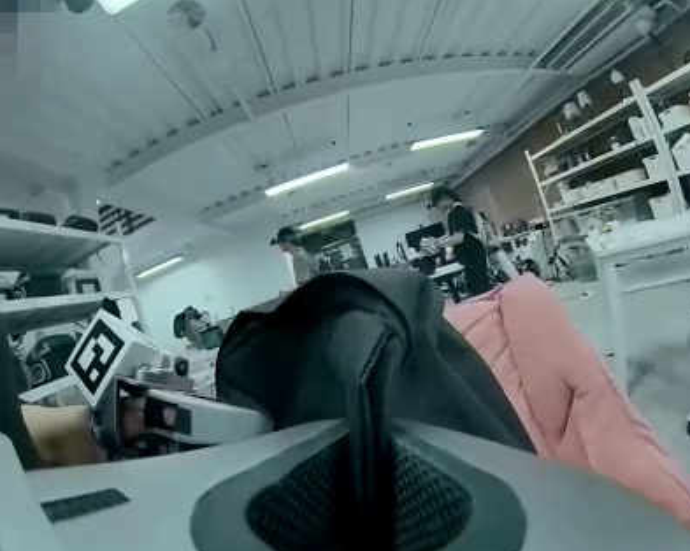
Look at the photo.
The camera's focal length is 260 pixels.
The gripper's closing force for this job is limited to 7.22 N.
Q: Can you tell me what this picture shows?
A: It shows a gripper's view of dark fabric and a padded pink item in a large workroom, with shelves, ceiling lights and two people wearing caps in the background.
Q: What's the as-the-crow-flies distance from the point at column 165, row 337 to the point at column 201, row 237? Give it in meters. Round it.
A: 1.9
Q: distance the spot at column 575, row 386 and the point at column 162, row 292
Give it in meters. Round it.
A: 5.6
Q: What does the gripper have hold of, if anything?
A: It seems to be holding or touching a piece of dark fabric.
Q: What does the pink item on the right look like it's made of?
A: It looks like it is made of soft, padded fabric.
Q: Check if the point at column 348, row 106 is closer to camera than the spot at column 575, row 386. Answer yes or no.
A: No.
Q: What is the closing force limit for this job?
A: 7.22 N
